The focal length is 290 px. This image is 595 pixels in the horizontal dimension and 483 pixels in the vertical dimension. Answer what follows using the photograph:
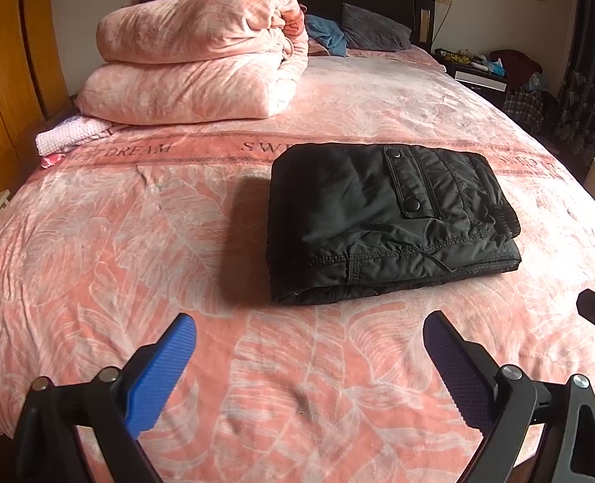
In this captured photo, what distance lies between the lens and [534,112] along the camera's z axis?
1.517m

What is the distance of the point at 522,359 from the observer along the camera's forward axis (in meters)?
0.240

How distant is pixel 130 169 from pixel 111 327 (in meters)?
0.377

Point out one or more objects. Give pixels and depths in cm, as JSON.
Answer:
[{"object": "folded black pants", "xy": [389, 218], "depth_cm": 32.0}, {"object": "pink bedspread", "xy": [171, 250], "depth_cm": 37.2}]

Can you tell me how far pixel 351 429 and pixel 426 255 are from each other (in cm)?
19.2

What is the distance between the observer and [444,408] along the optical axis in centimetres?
22.3

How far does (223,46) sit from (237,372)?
2.202ft

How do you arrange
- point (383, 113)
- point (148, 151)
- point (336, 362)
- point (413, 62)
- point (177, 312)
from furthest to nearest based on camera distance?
point (413, 62), point (383, 113), point (148, 151), point (177, 312), point (336, 362)

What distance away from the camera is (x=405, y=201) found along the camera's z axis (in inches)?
12.86

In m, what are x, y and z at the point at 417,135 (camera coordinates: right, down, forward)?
(0.282, -0.250, 0.595)

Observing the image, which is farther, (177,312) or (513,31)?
(513,31)

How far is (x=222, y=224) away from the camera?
15.88 inches

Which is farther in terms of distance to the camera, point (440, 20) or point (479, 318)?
point (440, 20)

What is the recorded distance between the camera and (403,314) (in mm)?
303

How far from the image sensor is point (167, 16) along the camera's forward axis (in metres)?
0.506

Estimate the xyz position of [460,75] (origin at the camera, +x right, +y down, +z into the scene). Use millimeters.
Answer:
(1008, -1030, 1333)

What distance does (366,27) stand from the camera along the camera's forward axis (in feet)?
4.066

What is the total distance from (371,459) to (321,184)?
30.5 cm
